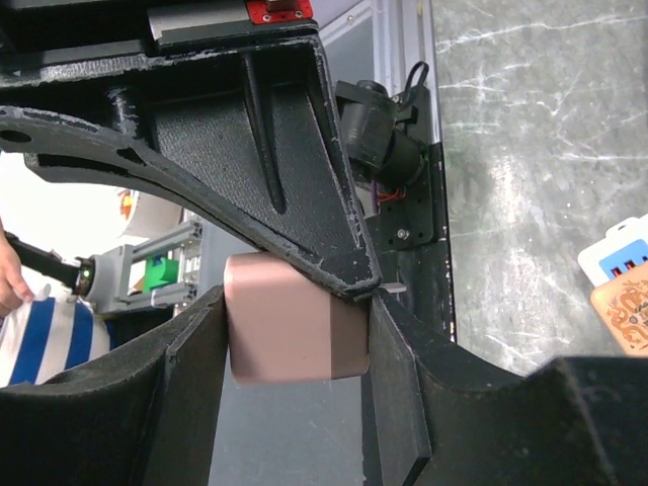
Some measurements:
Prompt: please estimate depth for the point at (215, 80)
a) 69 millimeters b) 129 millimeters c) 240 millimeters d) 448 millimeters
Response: b) 129 millimeters

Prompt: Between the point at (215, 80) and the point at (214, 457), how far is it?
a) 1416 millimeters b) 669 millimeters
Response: b) 669 millimeters

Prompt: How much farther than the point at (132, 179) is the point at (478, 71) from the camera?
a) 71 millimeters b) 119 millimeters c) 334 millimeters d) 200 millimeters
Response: c) 334 millimeters

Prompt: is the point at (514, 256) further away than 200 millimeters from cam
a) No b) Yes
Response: b) Yes

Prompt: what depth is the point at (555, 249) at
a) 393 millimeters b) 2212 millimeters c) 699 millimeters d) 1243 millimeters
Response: a) 393 millimeters

